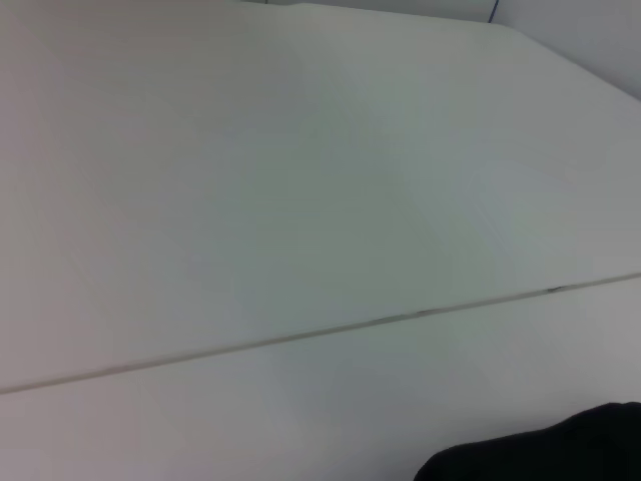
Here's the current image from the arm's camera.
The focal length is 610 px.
From where the picture was taken, pixel (151, 210) is about 38.0 cm away.
The picture puts pixel (126, 179) at a depth of 40.1 cm.
The distance from the camera to pixel (206, 244) comes out to 36.7 cm.
Between pixel (562, 277) and pixel (36, 265), the lens is nearest to pixel (36, 265).
